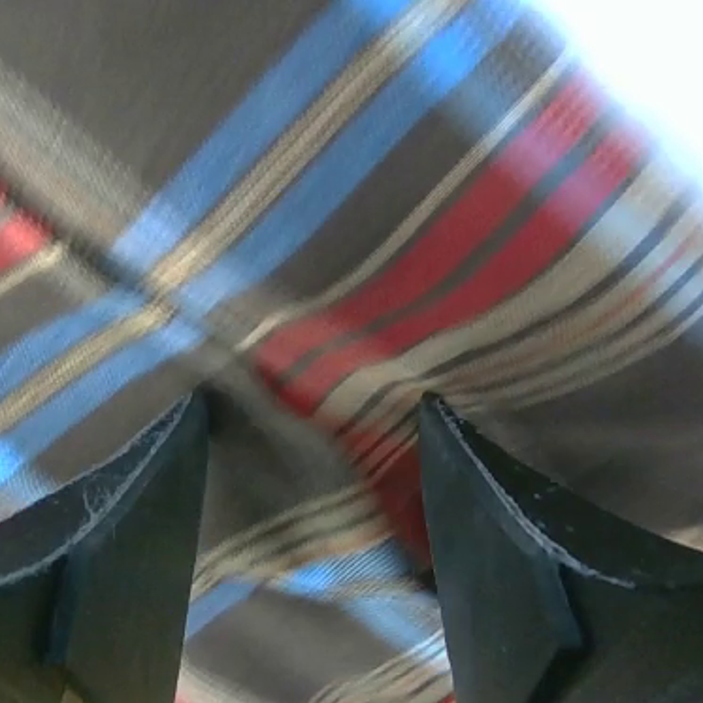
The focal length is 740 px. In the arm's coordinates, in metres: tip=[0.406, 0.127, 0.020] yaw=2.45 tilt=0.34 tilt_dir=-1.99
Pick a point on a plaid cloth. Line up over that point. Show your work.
Plaid cloth: pixel (230, 125)
Going straight down, the gripper lands at: (311, 417)
Error right in the image ~ -0.011 m
Error up in the image ~ 0.060 m
Image right, in the arm's axes = (cos(yaw), sin(yaw)) = (cos(2.45), sin(2.45)) = (-0.770, 0.638)
Image up, in the arm's axes = (-sin(yaw), cos(yaw)) = (-0.638, -0.770)
Move = error right * image right + error up * image up = -0.011 * (-0.770, 0.638) + 0.060 * (-0.638, -0.770) = (-0.030, -0.053) m
Goal = tip + move = (0.406, 0.127) + (-0.030, -0.053) = (0.376, 0.074) m
Distance to move = sqrt((-0.030)**2 + (-0.053)**2) = 0.061 m
Lined up before moving (within 0.02 m)? 0.061 >= 0.02, so no
